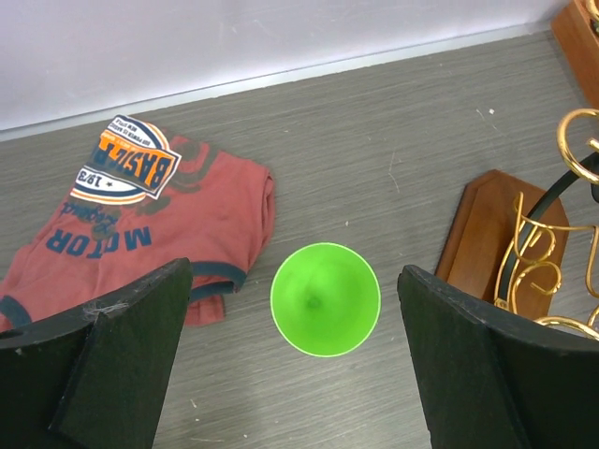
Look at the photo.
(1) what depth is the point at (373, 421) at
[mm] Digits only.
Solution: 407
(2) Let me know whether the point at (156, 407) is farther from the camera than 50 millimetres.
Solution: yes
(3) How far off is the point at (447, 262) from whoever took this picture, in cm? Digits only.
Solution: 43.9
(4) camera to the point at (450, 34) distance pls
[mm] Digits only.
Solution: 534
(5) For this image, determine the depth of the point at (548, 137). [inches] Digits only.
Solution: 19.6
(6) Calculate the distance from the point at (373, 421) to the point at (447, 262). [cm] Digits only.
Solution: 20.2
